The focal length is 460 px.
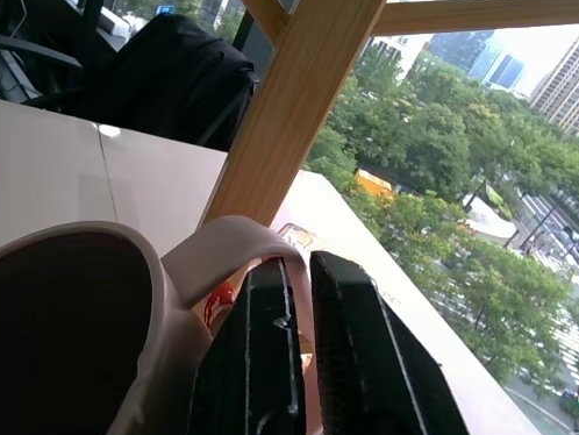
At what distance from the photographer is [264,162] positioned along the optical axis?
14.9cm

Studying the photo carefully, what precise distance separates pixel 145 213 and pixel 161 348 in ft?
1.348

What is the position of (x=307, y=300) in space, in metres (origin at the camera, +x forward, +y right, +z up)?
(0.103, 0.004, -0.019)

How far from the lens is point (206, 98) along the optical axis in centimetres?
87.1

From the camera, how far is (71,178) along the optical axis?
18.39 inches

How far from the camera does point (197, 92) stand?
875mm

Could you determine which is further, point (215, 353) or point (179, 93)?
point (179, 93)

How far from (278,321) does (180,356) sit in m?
0.025

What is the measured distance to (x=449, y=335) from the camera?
2.105 feet

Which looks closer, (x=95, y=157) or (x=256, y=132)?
(x=256, y=132)

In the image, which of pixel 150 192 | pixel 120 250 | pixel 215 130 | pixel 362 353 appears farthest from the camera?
pixel 215 130

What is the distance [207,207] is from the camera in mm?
165

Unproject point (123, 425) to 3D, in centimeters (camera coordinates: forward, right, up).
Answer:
(6.9, -2.6, -3.2)

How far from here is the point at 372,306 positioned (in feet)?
0.243

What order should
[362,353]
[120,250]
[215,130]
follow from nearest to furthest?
1. [362,353]
2. [120,250]
3. [215,130]

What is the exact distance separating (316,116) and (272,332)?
0.088 m

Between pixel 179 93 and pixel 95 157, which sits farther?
pixel 179 93

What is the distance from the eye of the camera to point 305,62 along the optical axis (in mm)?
139

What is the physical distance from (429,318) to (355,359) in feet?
2.049

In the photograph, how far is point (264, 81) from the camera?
5.71 inches

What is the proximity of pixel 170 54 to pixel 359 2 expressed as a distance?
0.837m

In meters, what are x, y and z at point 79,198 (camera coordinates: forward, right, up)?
(0.443, -0.209, 0.019)
